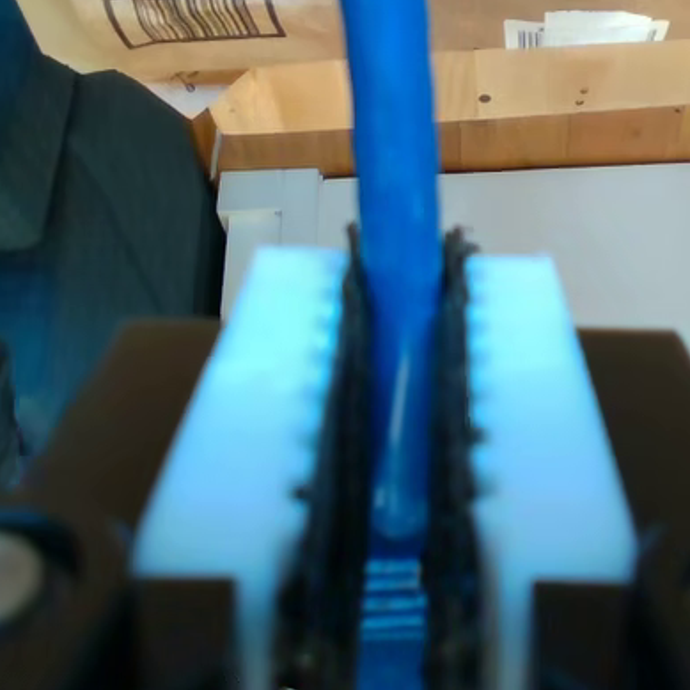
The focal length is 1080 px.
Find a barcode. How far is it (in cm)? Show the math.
Pixel: (233, 11)
Edges: (111, 21), (273, 8)
Apparent size = sqrt((273 - 111)**2 + (21 - 8)**2) = 163 px
Physical size ~ 7.3 cm
Distance from the camera = focal length * physical size / apparent size = 1080 * 7.3 / 163 = 48.4 cm
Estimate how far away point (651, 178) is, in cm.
207.0
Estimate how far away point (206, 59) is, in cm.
51.7
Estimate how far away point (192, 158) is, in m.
1.922
